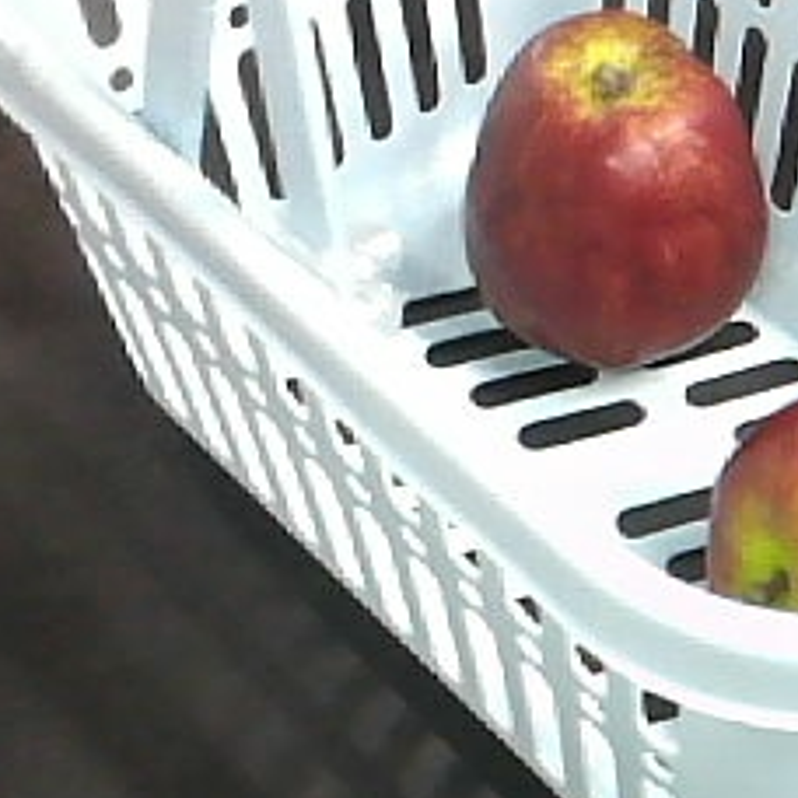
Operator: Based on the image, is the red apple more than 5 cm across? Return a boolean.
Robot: true
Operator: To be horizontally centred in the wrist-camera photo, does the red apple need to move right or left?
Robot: left
